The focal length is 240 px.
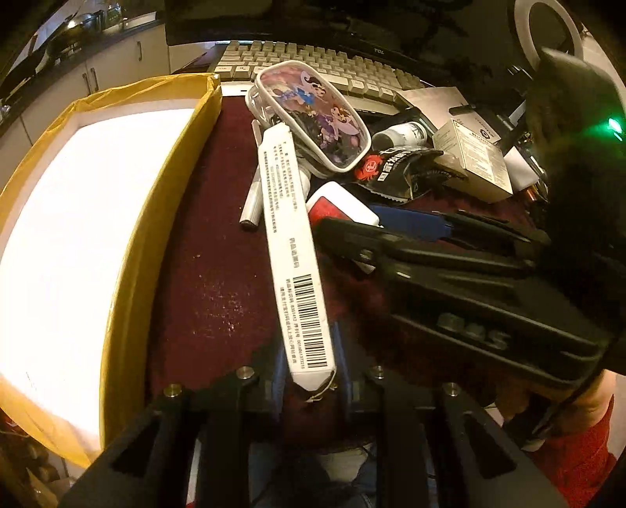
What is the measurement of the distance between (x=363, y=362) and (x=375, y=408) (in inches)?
0.89

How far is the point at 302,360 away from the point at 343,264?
0.07m

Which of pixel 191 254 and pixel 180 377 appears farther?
pixel 191 254

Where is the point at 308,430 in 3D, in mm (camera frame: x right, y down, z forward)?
(-2, 90, 107)

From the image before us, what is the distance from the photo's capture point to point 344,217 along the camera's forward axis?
130 millimetres

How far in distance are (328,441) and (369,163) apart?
0.19m

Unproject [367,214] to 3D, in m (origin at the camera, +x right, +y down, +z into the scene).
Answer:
(0.031, -0.027, 0.130)

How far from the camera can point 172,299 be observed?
118mm

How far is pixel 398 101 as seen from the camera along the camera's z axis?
0.926 feet

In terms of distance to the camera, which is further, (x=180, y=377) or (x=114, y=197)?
(x=114, y=197)

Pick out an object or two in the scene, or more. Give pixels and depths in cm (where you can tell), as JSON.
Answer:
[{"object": "bottle", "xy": [336, 203], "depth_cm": 13.3}, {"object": "long white carton", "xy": [291, 250], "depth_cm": 10.4}, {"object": "silver pen", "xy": [252, 195], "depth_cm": 14.9}, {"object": "white floor", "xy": [91, 228]}, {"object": "clear cartoon pouch", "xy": [313, 117]}, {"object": "black packet", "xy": [407, 172], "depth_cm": 16.3}]

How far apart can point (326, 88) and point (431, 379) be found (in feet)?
0.73

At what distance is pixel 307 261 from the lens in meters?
0.10

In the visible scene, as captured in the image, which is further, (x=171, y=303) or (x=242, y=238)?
(x=242, y=238)

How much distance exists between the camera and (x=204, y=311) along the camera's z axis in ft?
0.39

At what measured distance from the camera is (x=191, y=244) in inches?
5.30

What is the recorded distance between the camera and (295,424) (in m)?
0.11

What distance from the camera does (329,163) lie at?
15.1cm
